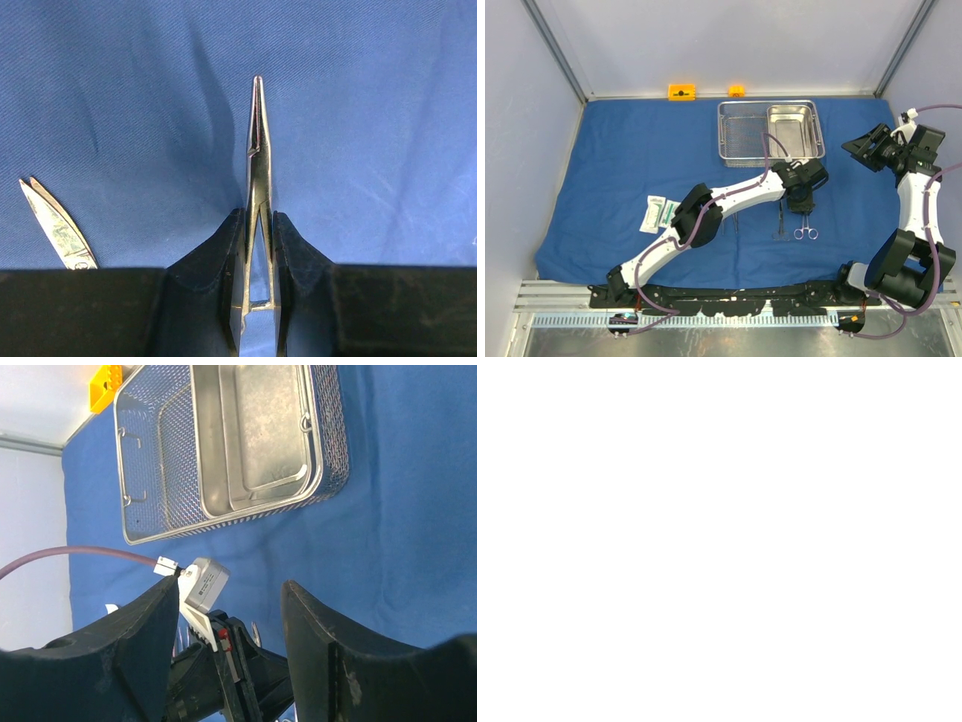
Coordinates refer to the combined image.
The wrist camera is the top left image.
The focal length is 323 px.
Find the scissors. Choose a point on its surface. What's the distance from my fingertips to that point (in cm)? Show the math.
Where the fingertips would meet: pixel (257, 219), depth ≈ 14.9 cm
Scissors: pixel (58, 231), depth ≈ 11.9 cm
Forward = object depth - fingertip depth = 11.9 - 14.9 = -3.0 cm
Right of the fingertips ≈ -7.3 cm
Down from the fingertips ≈ 0.1 cm
Total distance = √(forward² + right² + down²) = √((-3.0)² + (-7.3)² + 0.1²) = 7.9 cm
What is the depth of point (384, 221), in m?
0.194
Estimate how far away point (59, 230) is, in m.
0.119
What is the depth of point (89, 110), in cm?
10.0
